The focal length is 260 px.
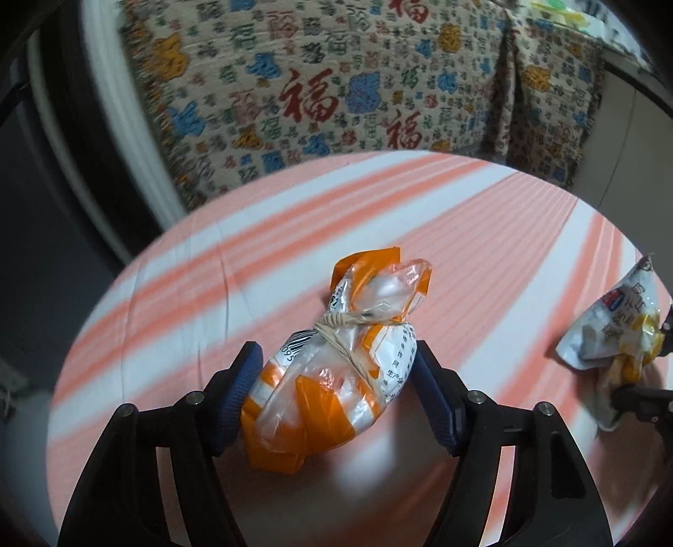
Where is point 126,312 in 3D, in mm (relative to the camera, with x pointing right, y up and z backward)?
(-152, -21, -149)

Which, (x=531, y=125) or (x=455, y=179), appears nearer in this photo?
(x=455, y=179)

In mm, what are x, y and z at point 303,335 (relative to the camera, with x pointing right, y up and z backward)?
(-12, -20, -102)

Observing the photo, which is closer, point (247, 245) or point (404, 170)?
point (247, 245)

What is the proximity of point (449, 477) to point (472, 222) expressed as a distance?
0.571 feet

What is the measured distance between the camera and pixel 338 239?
17.7 centimetres

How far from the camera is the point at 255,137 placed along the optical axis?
43.8cm

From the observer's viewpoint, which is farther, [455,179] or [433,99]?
[433,99]

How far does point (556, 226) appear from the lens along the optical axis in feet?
0.577

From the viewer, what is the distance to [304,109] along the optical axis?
43.3 cm

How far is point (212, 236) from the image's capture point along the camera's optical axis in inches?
7.46

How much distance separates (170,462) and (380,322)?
12.5 centimetres

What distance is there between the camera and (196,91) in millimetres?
318

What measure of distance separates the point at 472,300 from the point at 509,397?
61 millimetres

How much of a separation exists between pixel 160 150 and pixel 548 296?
1.896ft

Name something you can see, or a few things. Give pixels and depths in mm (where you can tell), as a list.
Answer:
- striped round table [463,219]: 184 mm
- patterned throw [337,93]: 427 mm
- wrapper [610,328]

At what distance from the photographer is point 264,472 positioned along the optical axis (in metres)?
0.092

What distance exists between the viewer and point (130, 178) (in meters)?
0.324
